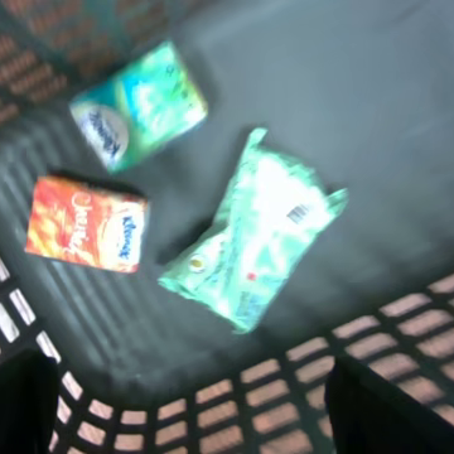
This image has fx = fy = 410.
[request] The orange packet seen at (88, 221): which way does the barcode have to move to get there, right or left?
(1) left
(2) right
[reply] 1
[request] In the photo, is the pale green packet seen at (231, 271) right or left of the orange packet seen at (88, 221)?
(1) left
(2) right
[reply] 2
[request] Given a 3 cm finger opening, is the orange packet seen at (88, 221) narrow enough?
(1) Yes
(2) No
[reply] 2
